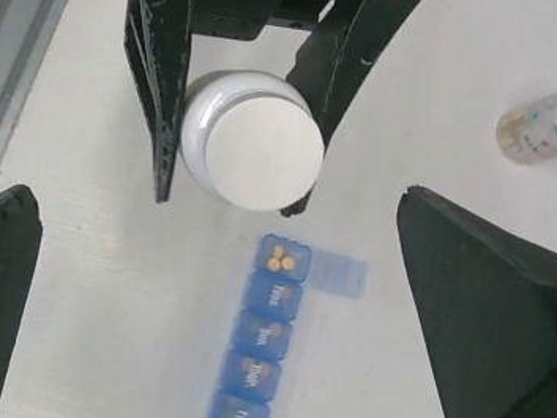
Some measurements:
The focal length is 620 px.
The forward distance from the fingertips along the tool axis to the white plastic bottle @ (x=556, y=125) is 8.9 in.
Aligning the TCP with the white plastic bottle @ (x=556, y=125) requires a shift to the right.
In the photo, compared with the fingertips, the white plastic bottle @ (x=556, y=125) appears higher.
